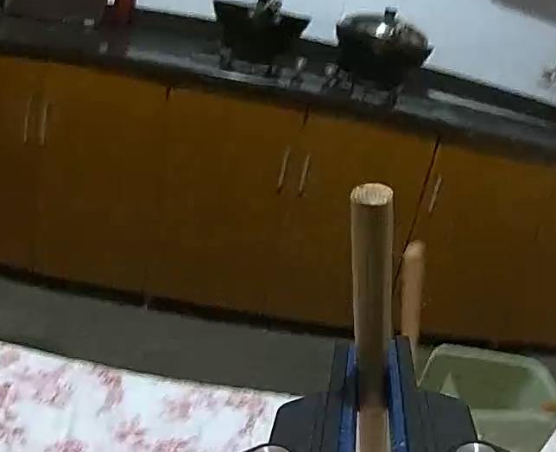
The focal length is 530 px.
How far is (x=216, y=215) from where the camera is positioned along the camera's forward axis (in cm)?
148.8

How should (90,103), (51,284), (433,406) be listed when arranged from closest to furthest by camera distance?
(433,406)
(90,103)
(51,284)

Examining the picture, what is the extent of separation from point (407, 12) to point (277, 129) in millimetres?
790

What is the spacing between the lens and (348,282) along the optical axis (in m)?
1.57

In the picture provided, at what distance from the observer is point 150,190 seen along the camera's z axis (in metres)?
1.46

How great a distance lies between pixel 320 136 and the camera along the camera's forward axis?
1.40 metres

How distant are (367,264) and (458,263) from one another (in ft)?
5.10

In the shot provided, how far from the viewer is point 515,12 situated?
1.77m

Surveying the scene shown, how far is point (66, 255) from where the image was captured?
153.2cm

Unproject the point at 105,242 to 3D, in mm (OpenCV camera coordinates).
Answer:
(-510, 48, 1516)

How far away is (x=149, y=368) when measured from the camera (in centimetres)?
139.2

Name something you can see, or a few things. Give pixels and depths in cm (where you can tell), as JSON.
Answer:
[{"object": "wooden chopstick", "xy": [372, 282]}, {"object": "pale green utensil holder", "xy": [491, 385], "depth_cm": 34.0}]

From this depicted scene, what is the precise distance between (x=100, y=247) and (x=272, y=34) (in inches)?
31.27

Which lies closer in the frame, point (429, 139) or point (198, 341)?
point (429, 139)

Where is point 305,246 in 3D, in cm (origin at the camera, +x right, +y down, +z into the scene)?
(7.7, 5.9, 152.5)

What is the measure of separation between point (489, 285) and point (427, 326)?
239 millimetres

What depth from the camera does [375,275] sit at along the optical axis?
97 millimetres

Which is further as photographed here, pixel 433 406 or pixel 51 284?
pixel 51 284
